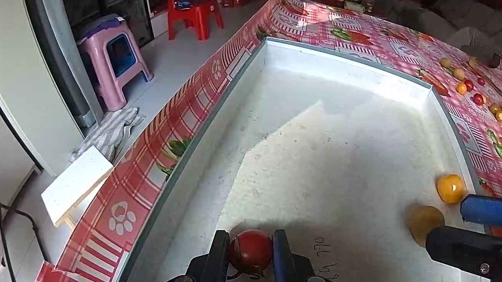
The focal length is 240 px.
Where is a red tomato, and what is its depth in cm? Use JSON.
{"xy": [251, 250], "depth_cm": 10.8}
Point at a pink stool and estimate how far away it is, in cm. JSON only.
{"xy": [114, 63], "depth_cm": 105.7}
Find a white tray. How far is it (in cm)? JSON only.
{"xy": [345, 57], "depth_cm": 22.6}
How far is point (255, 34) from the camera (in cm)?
27.9
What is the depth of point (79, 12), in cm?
90.5
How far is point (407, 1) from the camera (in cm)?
204.4
